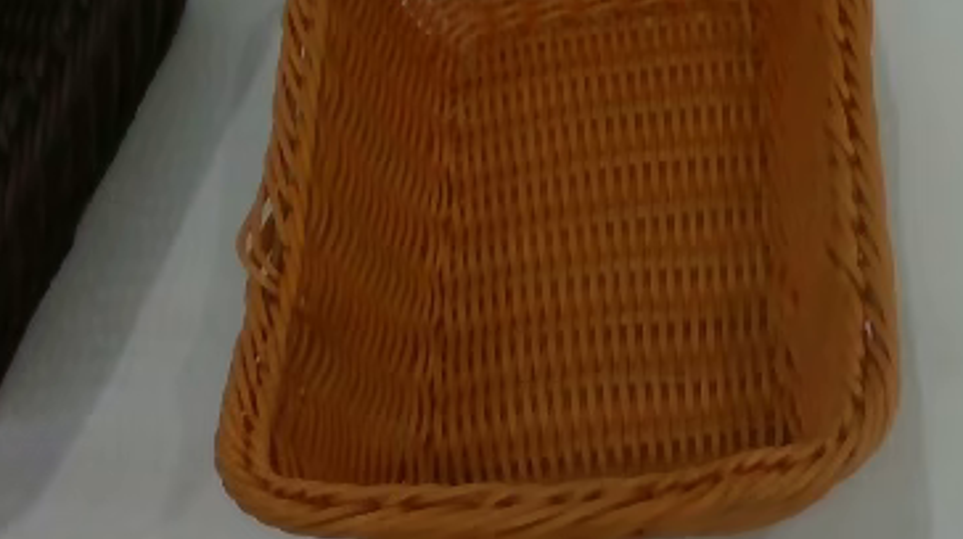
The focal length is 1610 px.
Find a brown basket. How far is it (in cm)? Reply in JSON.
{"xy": [564, 183], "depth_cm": 56.9}
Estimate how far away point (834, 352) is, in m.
0.452
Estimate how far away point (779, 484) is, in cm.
42.6
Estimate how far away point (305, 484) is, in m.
0.440
